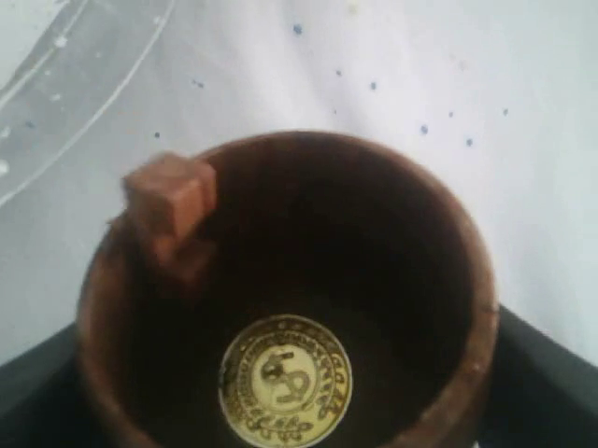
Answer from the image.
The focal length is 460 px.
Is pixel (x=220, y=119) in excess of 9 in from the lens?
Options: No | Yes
Yes
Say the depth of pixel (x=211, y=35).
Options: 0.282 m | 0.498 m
0.498 m
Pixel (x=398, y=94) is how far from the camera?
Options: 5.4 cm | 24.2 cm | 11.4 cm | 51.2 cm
51.2 cm
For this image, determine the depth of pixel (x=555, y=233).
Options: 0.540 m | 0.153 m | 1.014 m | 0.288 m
0.540 m
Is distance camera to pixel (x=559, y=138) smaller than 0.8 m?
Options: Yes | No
Yes
